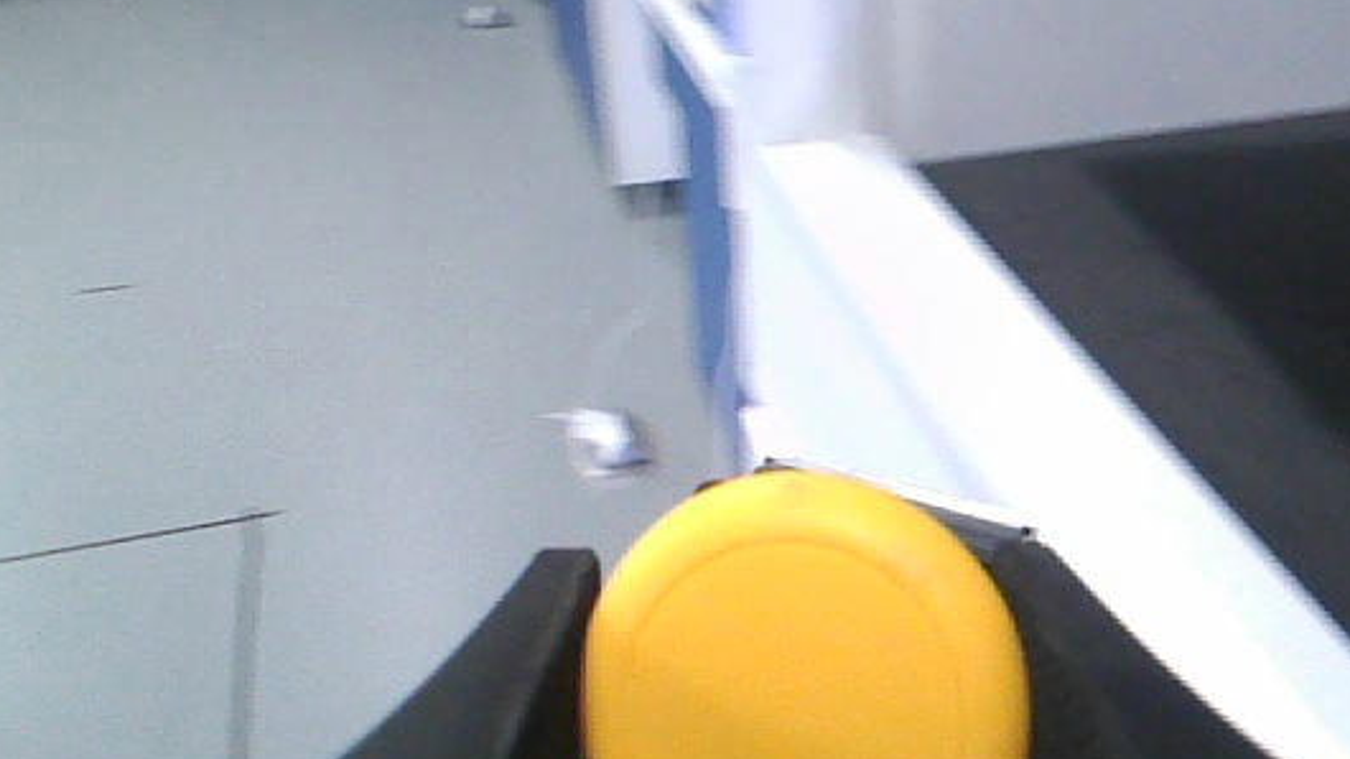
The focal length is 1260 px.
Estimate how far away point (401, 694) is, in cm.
142.9
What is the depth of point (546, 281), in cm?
222.2
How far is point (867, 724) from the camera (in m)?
0.10
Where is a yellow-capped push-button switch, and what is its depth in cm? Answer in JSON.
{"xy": [808, 673], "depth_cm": 9.9}
